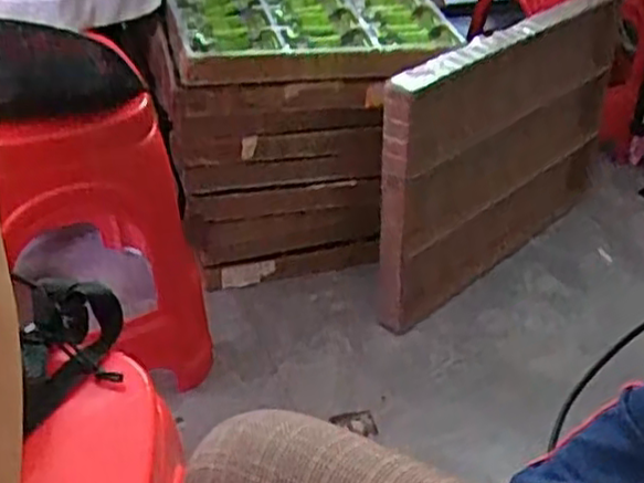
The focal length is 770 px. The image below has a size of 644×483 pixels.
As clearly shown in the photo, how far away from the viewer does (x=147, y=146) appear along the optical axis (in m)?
1.054

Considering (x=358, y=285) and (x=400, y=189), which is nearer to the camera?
(x=400, y=189)

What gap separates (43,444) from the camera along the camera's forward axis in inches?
22.67

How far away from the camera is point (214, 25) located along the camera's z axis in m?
1.319

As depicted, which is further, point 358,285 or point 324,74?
point 358,285

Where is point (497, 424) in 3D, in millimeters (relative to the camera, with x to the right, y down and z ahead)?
(275, 286, 1212)

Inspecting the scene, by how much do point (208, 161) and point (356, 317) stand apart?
379mm

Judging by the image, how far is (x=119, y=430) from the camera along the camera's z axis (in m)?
0.611

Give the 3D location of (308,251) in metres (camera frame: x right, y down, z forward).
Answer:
(-0.025, 0.018, 1.433)

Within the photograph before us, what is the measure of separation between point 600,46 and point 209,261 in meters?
0.921

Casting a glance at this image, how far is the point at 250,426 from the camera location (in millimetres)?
538

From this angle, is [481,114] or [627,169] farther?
[627,169]

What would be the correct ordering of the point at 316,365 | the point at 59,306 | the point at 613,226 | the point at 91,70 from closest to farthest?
the point at 59,306, the point at 91,70, the point at 316,365, the point at 613,226

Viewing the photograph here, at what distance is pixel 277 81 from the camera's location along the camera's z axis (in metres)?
1.197

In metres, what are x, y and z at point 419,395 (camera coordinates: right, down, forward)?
(0.156, 0.246, 1.242)

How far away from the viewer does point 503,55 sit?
1297 millimetres

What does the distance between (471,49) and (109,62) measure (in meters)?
0.572

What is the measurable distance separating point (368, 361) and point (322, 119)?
41.0 centimetres

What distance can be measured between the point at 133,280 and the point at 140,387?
90.1 centimetres

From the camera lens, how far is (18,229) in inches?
40.07

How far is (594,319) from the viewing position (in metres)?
1.455

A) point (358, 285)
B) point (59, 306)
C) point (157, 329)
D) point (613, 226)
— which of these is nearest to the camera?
point (59, 306)

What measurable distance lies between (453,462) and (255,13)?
807 mm
